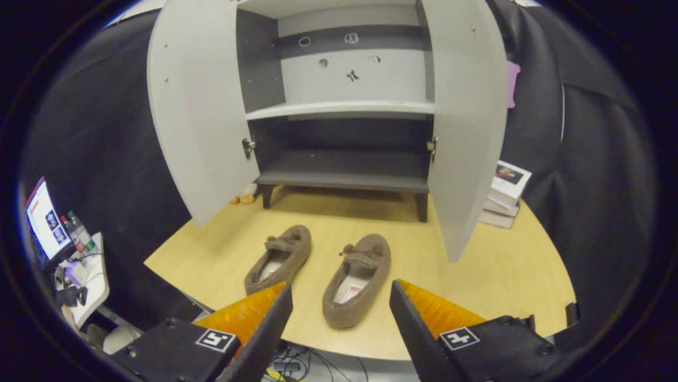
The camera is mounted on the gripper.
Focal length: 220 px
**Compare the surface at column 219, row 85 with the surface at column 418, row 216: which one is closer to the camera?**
surface at column 219, row 85

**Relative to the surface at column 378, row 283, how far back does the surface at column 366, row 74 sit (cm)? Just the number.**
28.4

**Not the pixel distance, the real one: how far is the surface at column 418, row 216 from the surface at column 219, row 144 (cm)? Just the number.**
54.5

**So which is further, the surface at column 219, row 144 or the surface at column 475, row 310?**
surface at column 219, row 144

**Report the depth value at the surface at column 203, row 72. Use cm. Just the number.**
31.2

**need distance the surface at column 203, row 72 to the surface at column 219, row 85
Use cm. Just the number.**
6.4

